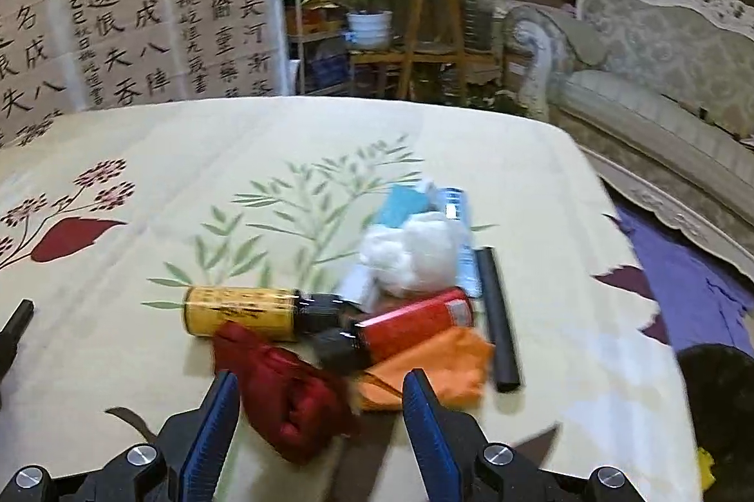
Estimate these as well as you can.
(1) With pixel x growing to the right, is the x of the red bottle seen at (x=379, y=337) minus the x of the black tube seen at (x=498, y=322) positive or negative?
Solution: Negative
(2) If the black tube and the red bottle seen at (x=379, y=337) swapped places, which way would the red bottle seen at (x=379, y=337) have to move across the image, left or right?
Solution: Right
